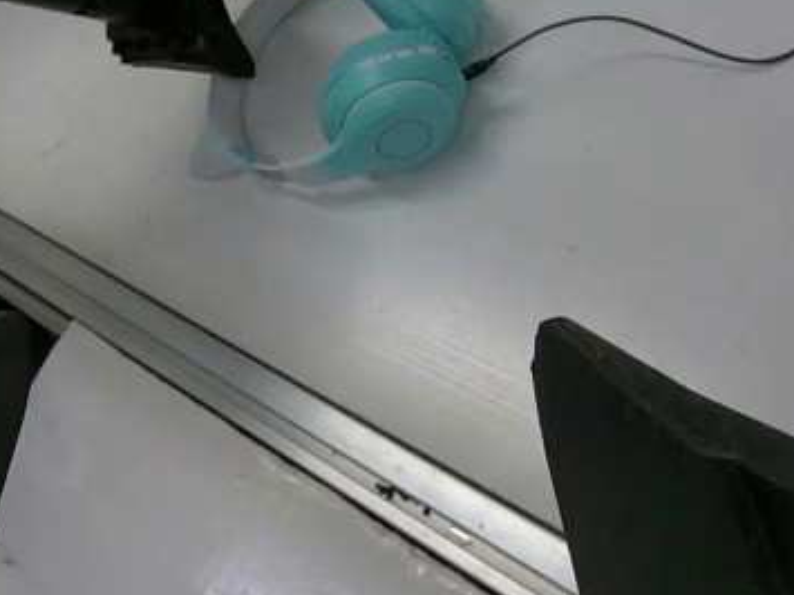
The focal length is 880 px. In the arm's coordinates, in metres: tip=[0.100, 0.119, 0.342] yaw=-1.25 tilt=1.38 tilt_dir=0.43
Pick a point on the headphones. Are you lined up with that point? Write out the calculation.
Headphones: pixel (394, 65)
Where the gripper would land if lowered vertically: (635, 548)
Gap right in the image ≈ -0.079 m
Gap up in the image ≈ 0.254 m
Image right, in the arm's axes = (cos(yaw), sin(yaw)) = (cos(-1.25), sin(-1.25)) = (0.315, -0.949)
Image up, in the arm's axes = (-sin(yaw), cos(yaw)) = (0.949, 0.315)
Move = gap right · image right + gap up · image up = -0.079 · (0.315, -0.949) + 0.254 · (0.949, 0.315) = (0.216, 0.155) m
Target = tip + move = (0.100, 0.119) + (0.216, 0.155) = (0.316, 0.274) m
Length of the move = √(0.216² + 0.155²) = 0.266 m
Lined up (within 0.02 m)? 0.266 ≥ 0.02, so no
